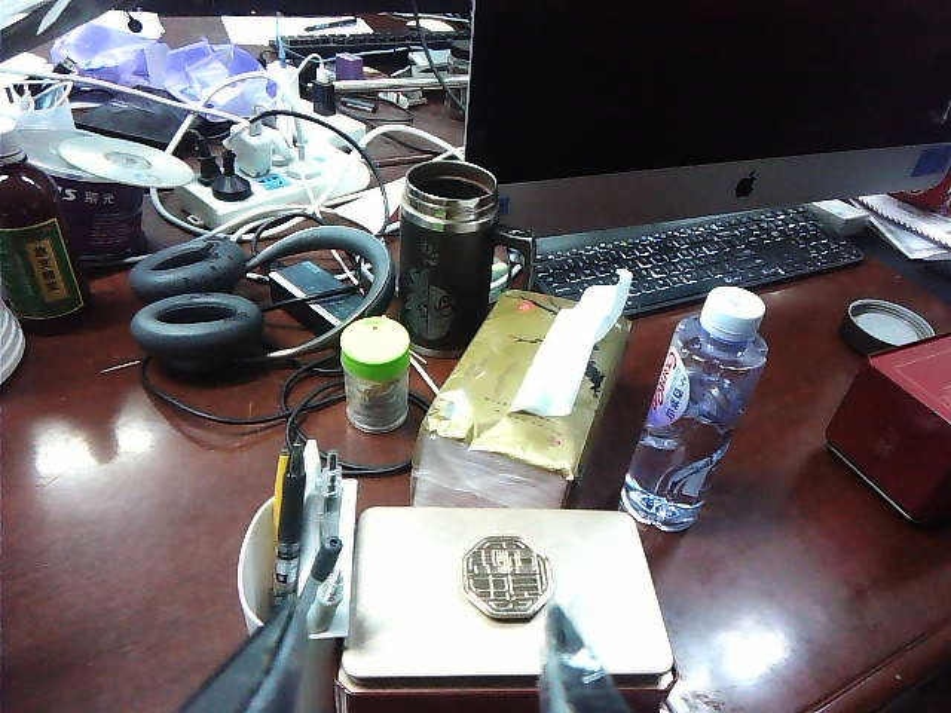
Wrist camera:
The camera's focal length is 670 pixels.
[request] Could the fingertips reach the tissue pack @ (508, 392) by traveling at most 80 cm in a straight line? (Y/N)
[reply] Y
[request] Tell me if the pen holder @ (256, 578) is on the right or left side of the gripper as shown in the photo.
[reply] left
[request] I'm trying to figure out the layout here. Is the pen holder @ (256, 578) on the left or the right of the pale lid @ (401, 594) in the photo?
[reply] left
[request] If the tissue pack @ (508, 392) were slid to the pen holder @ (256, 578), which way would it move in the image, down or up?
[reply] down
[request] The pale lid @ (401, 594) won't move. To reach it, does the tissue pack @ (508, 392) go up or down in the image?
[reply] down
